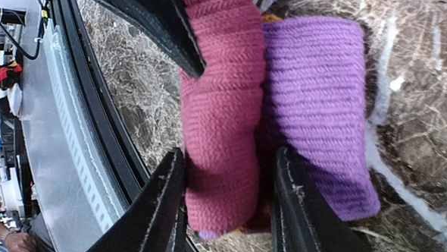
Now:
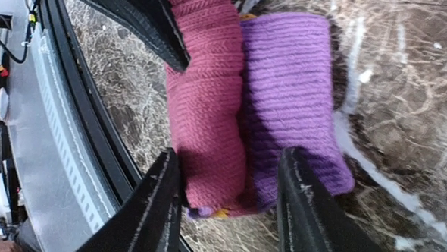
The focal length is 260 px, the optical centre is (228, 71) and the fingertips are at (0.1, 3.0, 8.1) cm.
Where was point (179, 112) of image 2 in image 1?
[190, 126]
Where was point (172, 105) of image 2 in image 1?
[184, 115]
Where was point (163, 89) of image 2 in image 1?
[175, 91]
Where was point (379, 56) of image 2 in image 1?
[412, 61]
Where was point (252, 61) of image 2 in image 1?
[276, 72]
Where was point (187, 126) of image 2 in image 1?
[197, 143]
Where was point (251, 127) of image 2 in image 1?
[274, 144]
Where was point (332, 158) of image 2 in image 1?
[361, 185]
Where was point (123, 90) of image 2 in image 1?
[134, 90]
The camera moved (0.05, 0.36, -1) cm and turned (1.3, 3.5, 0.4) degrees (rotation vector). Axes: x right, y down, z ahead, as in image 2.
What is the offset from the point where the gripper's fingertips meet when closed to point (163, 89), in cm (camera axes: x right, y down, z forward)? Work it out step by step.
Match in image 1: (175, 91)
Lens distortion: small
Corrected for the turn = (175, 91) rotated by (-1.3, -3.5, -0.4) degrees = (158, 98)
Parallax in y = 98 - 89 = 9 px, too small to triangulate
Depth by eye ~ 14.7 cm
Right of the camera = (x - centre x) * depth / focal length = (163 - 228) * 14.7 / 260 = -3.7 cm
Down from the camera = (y - centre y) * depth / focal length = (89 - 71) * 14.7 / 260 = 1.0 cm
Offset = (right, down, depth) - fingertips = (-3.7, 1.0, 14.7) - (0.1, 3.0, 8.1) = (-3.8, -2.0, 6.6) cm
If I closed now, would that point be between the fingertips? no
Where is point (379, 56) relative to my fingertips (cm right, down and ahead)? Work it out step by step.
Match in image 1: (412, 61)
Lens distortion: too large to triangulate
Depth by eye ~ 8.4 cm
Right of the camera ~ 5.5 cm
Down from the camera ~ -0.6 cm
Offset = (right, down, depth) - fingertips = (5.5, -0.6, 8.4) - (0.1, 3.0, 8.1) = (5.4, -3.6, 0.3) cm
If I closed now, would that point be between the fingertips? no
